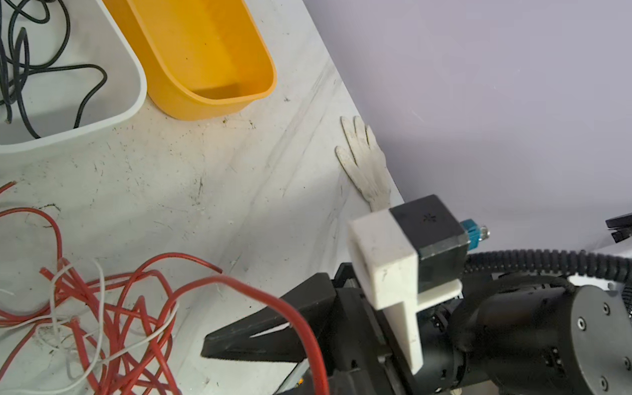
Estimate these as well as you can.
How far is the point at x=18, y=40 from where the picture was taken (centimeters)? Just the number.
31.1
How far does the camera sit from the point at x=178, y=47 (centimeters)? Just the number.
44.2
Distance from camera: which is greater, the point at x=285, y=207 or the point at x=499, y=352?
point at x=285, y=207
